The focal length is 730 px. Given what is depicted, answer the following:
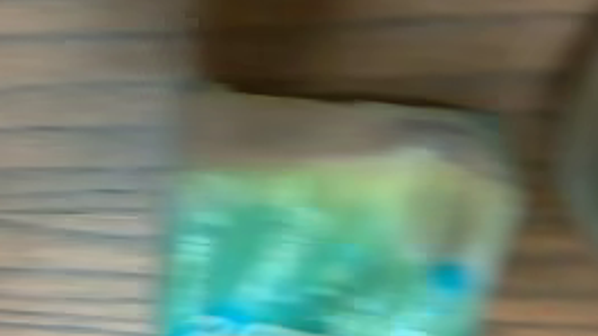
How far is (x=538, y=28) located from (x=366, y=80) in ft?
0.095

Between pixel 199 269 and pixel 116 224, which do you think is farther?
pixel 116 224

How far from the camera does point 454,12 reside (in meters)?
0.118

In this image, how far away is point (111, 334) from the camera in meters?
0.153

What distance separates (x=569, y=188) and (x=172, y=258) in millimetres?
71

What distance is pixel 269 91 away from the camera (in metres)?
0.124

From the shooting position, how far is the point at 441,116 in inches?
4.92

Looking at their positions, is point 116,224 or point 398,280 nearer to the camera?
point 398,280

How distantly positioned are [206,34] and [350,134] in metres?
0.030

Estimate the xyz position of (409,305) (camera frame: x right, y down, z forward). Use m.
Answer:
(0.017, 0.021, 0.116)

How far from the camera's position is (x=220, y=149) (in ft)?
0.349

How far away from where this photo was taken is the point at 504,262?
14.5cm

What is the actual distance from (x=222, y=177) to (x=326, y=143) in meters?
0.016

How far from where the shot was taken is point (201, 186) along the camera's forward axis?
105 mm

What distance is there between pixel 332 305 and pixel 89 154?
0.051 metres

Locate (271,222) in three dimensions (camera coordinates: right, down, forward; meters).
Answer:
(-0.004, 0.008, 0.107)

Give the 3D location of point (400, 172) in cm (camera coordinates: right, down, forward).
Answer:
(1.4, 0.1, 10.6)

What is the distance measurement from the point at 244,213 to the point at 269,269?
10 millimetres

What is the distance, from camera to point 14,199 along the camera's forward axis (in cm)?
13.4

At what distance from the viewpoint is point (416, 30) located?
0.390ft
